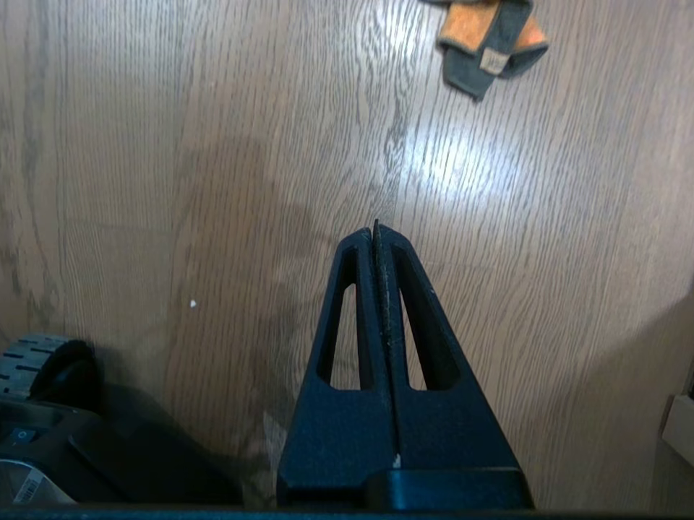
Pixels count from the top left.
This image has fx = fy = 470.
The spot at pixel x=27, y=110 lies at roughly 515 mm from the camera.
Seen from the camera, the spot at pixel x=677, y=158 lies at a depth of 523 mm.
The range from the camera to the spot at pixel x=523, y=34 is 457 mm.
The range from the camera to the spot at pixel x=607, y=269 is 542 mm.
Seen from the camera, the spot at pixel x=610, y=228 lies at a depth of 534 mm.
